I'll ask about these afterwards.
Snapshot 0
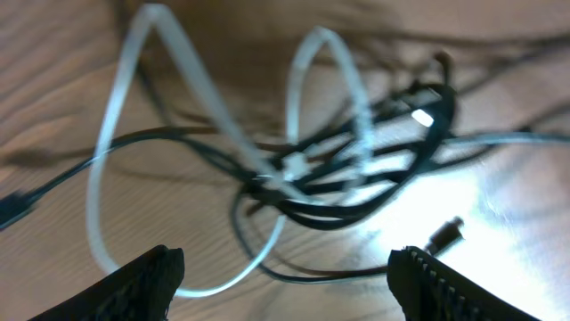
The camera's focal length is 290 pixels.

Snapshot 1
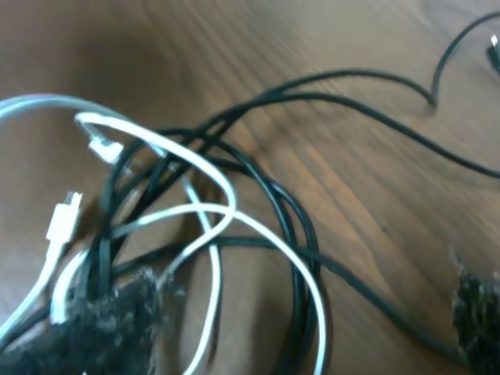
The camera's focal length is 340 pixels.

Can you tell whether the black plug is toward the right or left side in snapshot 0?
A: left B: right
A
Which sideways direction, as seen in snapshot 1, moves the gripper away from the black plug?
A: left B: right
A
